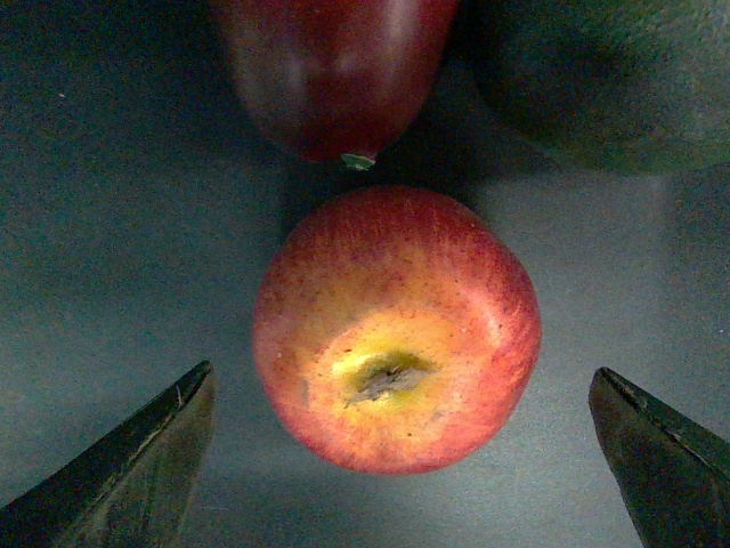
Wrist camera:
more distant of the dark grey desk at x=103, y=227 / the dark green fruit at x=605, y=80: dark grey desk
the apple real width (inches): 2.9
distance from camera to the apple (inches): 4.0
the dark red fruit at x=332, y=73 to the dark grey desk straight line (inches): 4.3
